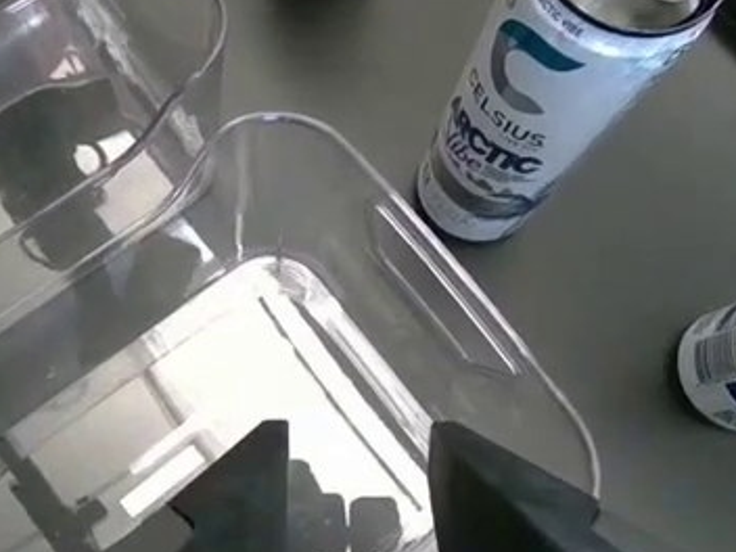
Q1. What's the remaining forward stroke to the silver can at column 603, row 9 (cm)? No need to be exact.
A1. 10

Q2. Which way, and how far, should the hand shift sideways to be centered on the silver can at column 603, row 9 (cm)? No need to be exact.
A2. right 7

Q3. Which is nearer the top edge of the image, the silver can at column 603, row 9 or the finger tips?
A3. the silver can at column 603, row 9

